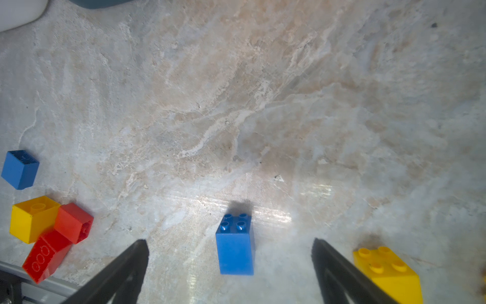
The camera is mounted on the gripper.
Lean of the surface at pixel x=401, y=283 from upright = 87°
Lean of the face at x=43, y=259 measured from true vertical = 87°
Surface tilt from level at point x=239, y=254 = 2°
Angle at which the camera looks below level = 80°
